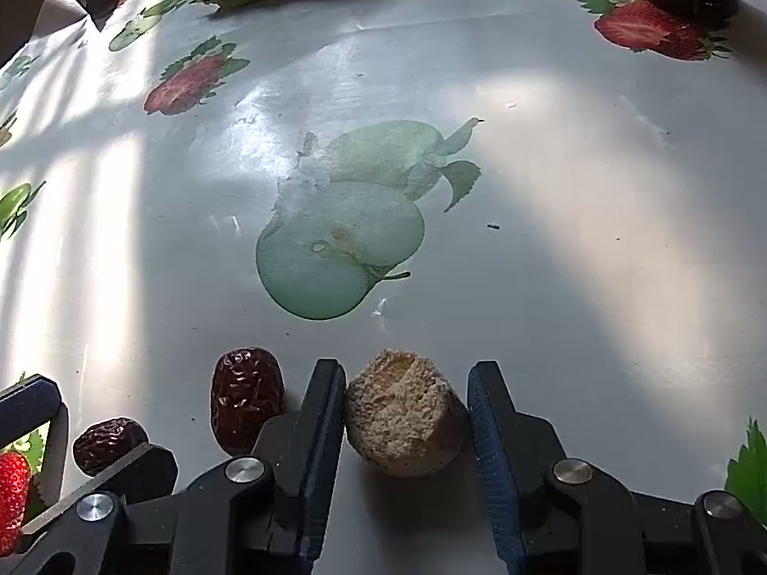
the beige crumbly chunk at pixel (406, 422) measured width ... 1 inch
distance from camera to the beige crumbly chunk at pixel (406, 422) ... 4 inches
